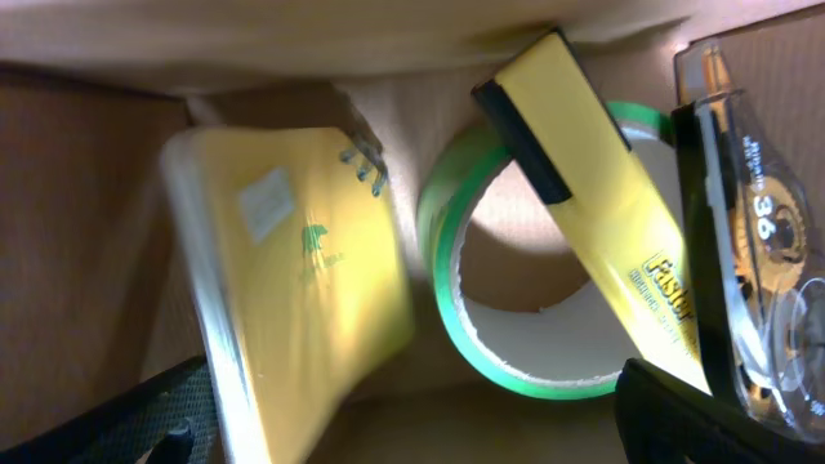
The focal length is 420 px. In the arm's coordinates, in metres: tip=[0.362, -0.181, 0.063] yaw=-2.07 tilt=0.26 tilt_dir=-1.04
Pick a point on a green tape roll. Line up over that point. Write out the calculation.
Green tape roll: at (551, 353)
Spot straight below the gripper: (388, 277)
Error right in the picture ~ 0.050 m
Error up in the picture ~ -0.015 m
Picture right, in the arm's axes = (cos(yaw), sin(yaw)) = (cos(-2.07), sin(-2.07)) = (-0.479, -0.878)
Picture up, in the arm's axes = (-sin(yaw), cos(yaw)) = (0.878, -0.479)
Move = error right * picture right + error up * picture up = 0.050 * (-0.479, -0.878) + (-0.015) * (0.878, -0.479) = (-0.037, -0.037) m
Target = tip + move = (0.362, -0.181) + (-0.037, -0.037) = (0.325, -0.218) m
Length of the move = sqrt((-0.037)**2 + (-0.037)**2) = 0.052 m
Lined up before moving (within 0.02 m)? 0.052 >= 0.02, so no
